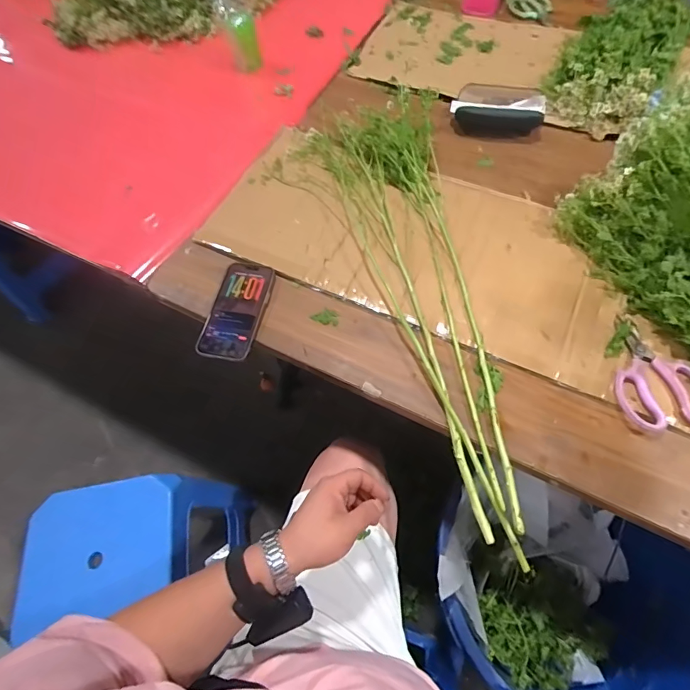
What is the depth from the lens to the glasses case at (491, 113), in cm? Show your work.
Edges: (449, 107), (544, 116)
Actual span across the view ~ 18.1 cm
Span in the image = sqrt((544 - 449)**2 + (116 - 107)**2) = 95 px
Focal length ~ 430 px
Distance = focal length * actual span / span in the image = 430 * 18.1 / 95 = 81.9 cm
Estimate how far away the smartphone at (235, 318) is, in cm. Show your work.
Edges: (254, 265), (218, 358)
Actual span across the view ~ 14.9 cm
Span in the image = sqrt((254 - 218)**2 + (358 - 265)**2) = 100 px
Distance = focal length * actual span / span in the image = 430 * 14.9 / 100 = 64.1 cm
